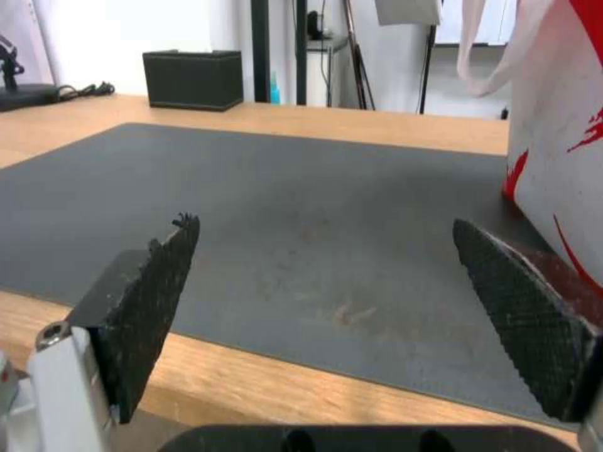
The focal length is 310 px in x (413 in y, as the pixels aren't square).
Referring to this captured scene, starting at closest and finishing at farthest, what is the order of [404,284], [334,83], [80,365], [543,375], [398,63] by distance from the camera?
[80,365], [543,375], [404,284], [334,83], [398,63]

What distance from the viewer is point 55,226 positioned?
12.50 inches

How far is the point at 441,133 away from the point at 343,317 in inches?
18.03

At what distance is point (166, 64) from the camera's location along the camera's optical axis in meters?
0.691

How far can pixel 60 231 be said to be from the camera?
0.309 metres

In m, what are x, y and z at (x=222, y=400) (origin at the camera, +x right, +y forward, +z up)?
(-0.047, 0.180, -0.078)

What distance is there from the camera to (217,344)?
0.206 meters

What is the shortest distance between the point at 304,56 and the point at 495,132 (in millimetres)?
982

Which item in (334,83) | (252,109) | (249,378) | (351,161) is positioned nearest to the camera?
(249,378)

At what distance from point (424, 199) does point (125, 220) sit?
0.336 meters

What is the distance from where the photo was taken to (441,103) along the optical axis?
267.1 cm

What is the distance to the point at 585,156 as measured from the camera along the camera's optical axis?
0.194 meters

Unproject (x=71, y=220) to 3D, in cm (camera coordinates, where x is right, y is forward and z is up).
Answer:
(-24.8, 32.6, 0.4)

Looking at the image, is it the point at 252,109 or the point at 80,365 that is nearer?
the point at 80,365

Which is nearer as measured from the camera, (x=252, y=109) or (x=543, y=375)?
(x=543, y=375)

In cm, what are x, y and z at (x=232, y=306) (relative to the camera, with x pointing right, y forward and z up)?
(-5.2, 23.1, -4.6)

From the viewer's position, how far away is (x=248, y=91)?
3.371 feet

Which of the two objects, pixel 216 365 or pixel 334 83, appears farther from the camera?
pixel 334 83

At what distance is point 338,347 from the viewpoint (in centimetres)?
20.4

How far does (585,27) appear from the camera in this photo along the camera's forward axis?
0.185 metres

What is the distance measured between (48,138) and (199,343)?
0.545 meters

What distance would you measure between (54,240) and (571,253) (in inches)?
17.72

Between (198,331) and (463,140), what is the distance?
512mm
